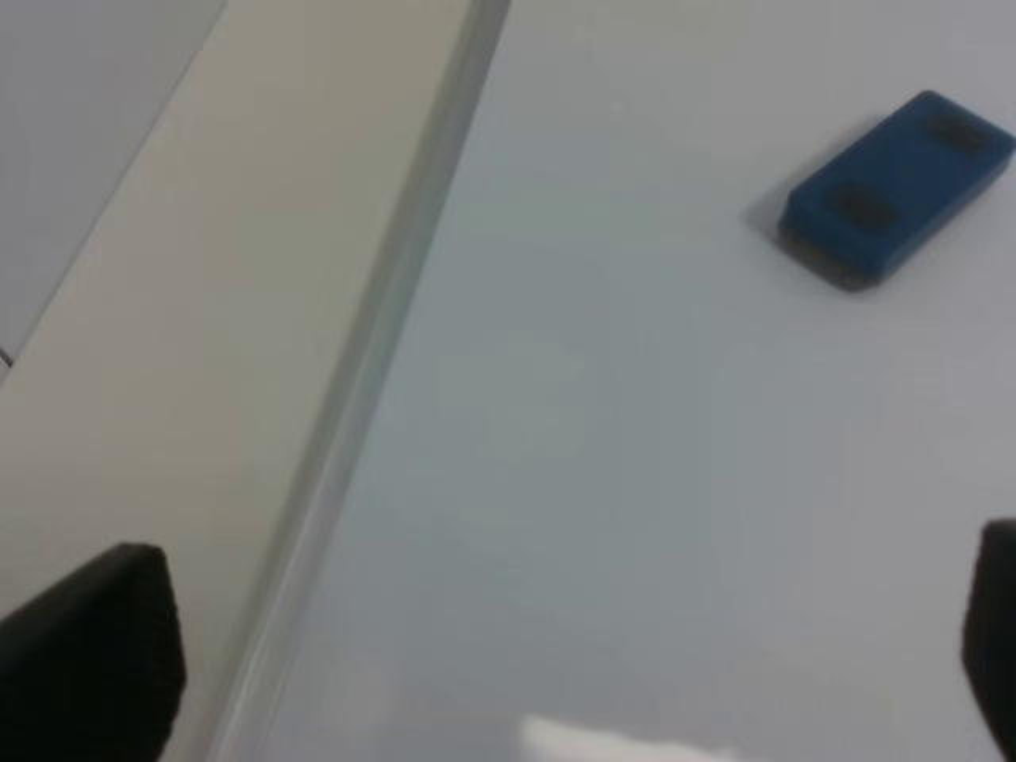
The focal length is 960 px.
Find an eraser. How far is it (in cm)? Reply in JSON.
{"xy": [897, 186], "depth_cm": 44.2}
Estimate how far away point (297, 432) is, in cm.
43.1
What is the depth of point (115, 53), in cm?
51.8
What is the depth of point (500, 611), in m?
0.383
